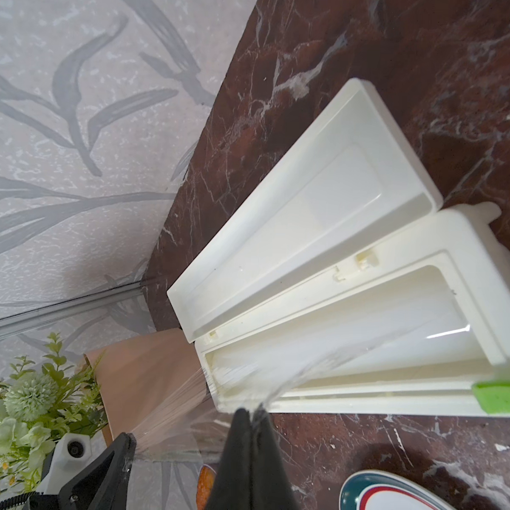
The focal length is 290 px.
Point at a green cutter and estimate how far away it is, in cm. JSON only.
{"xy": [507, 396], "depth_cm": 12.4}
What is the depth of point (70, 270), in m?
0.622
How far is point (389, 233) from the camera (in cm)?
15.9
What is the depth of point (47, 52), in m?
0.273
